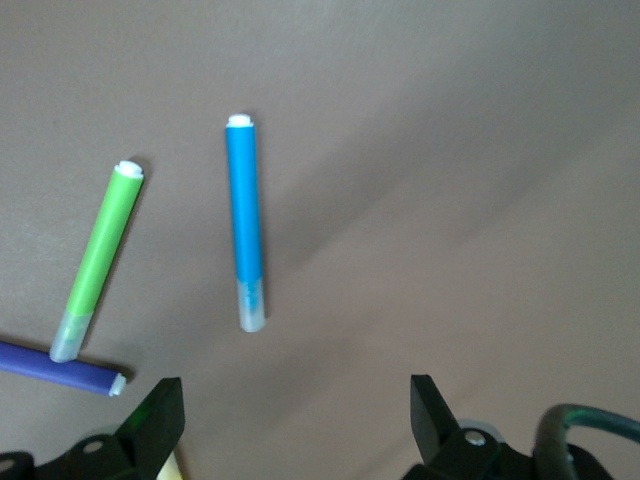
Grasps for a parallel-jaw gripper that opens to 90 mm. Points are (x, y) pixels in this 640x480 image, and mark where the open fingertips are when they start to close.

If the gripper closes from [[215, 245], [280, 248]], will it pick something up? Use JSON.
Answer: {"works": true}

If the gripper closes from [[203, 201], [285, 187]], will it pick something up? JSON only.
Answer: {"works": true}

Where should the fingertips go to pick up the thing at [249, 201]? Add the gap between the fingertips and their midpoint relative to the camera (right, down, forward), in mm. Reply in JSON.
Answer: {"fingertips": [[216, 232], [278, 230]], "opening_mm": 38, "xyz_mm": [-46, -6, 240]}

